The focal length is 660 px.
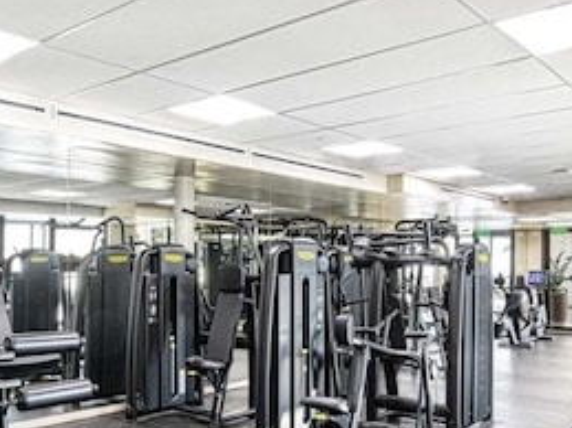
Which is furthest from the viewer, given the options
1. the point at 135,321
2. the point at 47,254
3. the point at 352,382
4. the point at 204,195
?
the point at 204,195

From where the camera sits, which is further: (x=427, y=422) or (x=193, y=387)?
(x=193, y=387)

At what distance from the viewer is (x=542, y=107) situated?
18.3ft

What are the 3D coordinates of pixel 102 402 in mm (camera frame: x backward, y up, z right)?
(-6223, -1800, -1713)

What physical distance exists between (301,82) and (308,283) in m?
1.50

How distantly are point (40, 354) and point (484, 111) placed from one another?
160 inches

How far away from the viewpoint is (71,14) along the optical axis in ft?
12.5

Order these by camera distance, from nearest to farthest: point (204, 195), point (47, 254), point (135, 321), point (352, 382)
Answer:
point (352, 382) → point (135, 321) → point (47, 254) → point (204, 195)

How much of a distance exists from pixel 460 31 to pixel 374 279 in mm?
2059

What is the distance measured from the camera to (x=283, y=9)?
369 cm

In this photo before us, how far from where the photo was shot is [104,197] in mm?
8901

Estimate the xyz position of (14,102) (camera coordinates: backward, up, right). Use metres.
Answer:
(-5.42, 0.84, -2.09)

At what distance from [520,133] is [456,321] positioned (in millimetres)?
2570

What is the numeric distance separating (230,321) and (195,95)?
74.3 inches

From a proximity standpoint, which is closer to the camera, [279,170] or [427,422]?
[427,422]

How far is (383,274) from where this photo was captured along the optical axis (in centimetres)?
520

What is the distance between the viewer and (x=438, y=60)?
4.50m

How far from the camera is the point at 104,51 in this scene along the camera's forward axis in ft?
14.6

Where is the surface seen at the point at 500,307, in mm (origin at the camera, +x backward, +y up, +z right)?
(-11661, -1726, 3909)

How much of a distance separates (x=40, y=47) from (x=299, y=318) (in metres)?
2.48

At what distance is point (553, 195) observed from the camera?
1147 cm

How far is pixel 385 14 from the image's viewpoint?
147 inches
